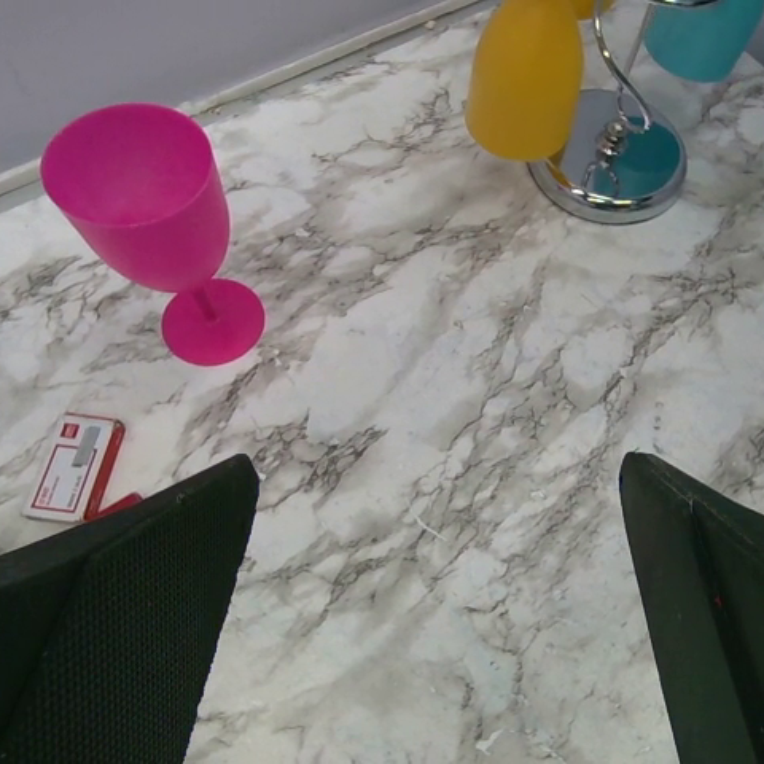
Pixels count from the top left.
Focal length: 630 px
Question: Across, is the small red-and-white box bigger than 6.5 centimeters?
Answer: Nope.

Question: What's the distance from my viewpoint to the small red-and-white box, in cm?
Answer: Approximately 40.5 centimeters.

